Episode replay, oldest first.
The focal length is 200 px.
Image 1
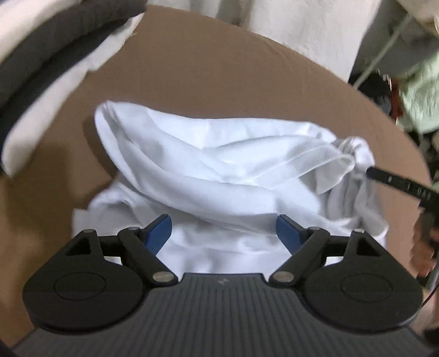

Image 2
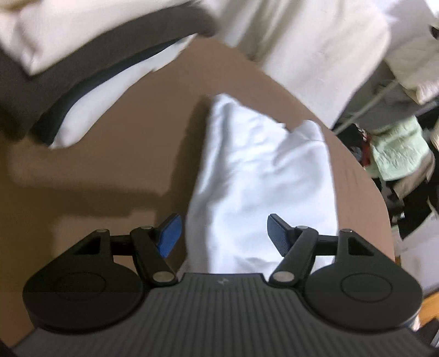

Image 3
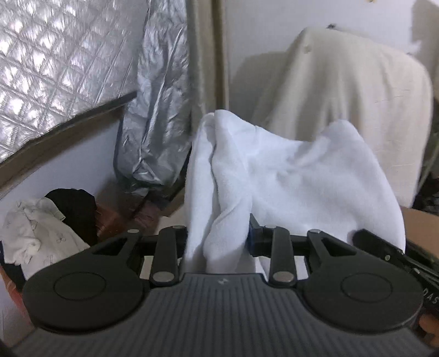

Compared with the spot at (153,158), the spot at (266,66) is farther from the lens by 16.0 centimetres.
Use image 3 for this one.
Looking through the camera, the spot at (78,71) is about 36.8 centimetres away.
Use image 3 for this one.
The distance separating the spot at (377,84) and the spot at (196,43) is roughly 77.9 centimetres.
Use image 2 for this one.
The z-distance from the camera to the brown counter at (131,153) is 23.4 centimetres.
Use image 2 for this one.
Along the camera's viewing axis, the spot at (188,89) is 35.0 centimetres out.
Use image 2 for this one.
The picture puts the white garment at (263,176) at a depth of 30.7 centimetres.
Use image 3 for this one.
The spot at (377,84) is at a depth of 56.7 centimetres.
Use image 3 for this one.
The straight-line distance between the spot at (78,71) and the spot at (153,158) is 51.4 centimetres.
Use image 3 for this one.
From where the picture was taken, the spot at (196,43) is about 77.0 centimetres away.
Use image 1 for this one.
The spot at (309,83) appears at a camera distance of 39.8 centimetres.
